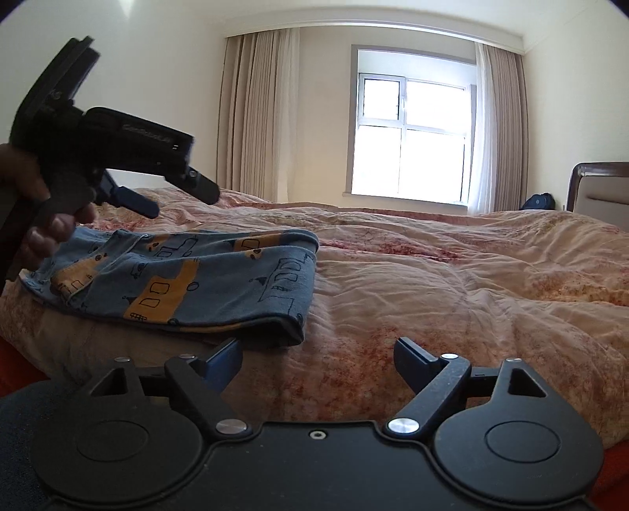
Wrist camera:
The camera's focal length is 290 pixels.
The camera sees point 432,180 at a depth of 3218 mm.
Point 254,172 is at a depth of 2756 mm.
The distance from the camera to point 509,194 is 2361 mm.
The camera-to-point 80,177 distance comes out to 151 mm.
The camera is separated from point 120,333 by 175 mm.
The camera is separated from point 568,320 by 182 mm.
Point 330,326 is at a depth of 204 mm.
